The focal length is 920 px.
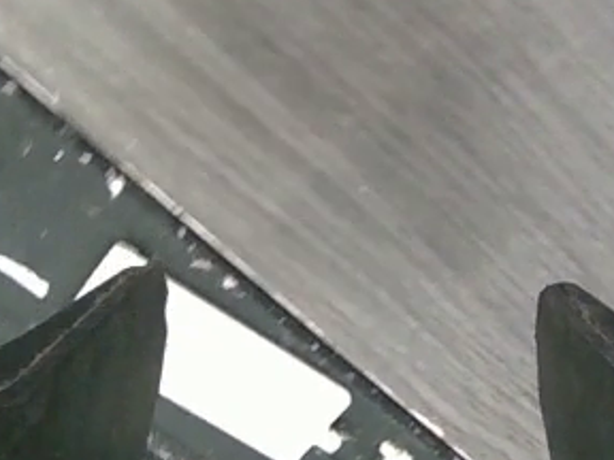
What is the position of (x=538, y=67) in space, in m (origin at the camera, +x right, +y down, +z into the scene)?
(0.044, -0.031, 0.173)

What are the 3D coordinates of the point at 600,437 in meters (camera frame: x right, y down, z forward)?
(0.035, 0.025, 0.108)

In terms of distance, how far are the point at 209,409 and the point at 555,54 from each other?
10.6 centimetres

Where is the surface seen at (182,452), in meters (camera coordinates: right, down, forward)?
(-0.028, 0.050, 0.213)

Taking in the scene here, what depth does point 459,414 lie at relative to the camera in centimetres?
20.7

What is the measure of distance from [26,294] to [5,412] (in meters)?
0.11

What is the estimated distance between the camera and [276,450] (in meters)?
0.21

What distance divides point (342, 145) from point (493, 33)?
0.04 meters

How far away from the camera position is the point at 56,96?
0.18 metres

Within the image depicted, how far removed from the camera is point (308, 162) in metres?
0.18

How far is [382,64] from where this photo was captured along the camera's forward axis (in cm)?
17.4

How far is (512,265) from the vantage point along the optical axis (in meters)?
0.19

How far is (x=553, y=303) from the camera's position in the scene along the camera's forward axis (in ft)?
0.44

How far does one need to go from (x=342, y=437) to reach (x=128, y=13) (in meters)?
0.10

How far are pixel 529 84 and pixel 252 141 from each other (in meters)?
0.06

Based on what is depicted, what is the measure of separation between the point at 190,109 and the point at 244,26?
1.9cm

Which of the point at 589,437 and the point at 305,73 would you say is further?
the point at 305,73

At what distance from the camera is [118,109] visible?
179mm

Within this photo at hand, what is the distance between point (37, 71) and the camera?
177 millimetres
